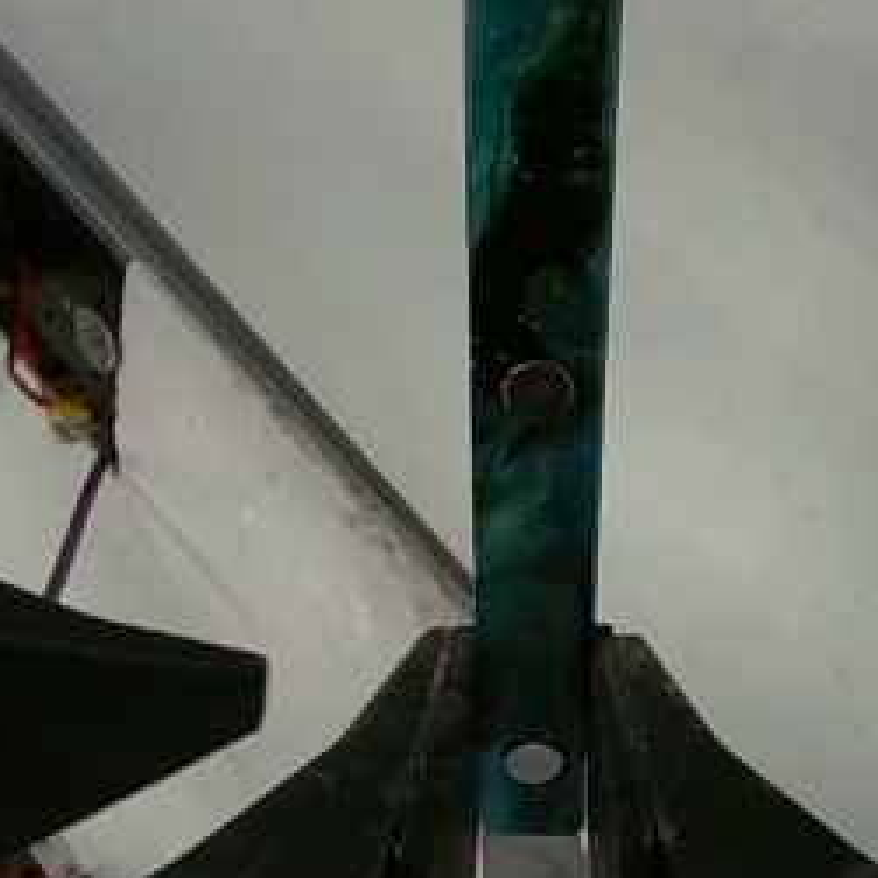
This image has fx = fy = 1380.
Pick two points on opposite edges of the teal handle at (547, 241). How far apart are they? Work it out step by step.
Real span ≈ 1.2 cm
Opposite edges: (470, 241), (610, 241)
Span in the image = 610 - 470 = 140 px
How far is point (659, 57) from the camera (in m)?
0.316
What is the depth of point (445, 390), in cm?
42.0
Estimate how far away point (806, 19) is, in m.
0.284
